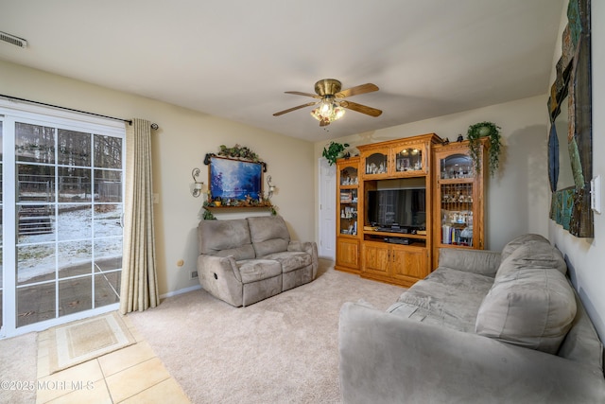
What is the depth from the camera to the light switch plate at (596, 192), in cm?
102.9
